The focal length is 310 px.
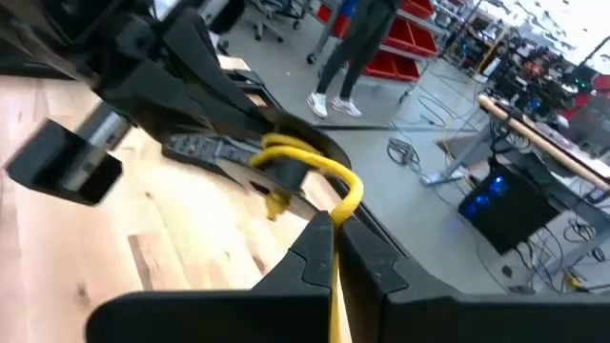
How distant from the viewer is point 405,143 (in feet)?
9.584

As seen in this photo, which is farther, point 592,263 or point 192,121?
point 592,263

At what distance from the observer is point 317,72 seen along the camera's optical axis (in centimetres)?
336.9

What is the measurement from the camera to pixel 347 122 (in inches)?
108.05

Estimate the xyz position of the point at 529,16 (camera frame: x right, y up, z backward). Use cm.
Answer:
(291.3, 204.8, -400.7)

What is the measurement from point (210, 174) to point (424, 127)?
11.220ft

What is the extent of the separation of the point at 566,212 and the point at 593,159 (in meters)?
0.437

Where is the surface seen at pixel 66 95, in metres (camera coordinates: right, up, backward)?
(-0.374, 0.120, -0.476)

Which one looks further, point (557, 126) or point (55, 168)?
point (557, 126)

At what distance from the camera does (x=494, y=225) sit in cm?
223.5

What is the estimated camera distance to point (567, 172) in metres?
1.997

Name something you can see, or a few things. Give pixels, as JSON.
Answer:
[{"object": "yellow cord", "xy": [342, 204]}]

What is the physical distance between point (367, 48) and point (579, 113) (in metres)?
1.792

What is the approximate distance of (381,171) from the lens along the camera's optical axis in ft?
7.723

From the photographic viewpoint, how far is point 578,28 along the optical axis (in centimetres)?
368.0

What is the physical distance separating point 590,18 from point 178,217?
16.733 feet

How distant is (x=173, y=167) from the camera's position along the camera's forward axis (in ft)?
1.517

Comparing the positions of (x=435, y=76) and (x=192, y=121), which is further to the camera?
(x=435, y=76)
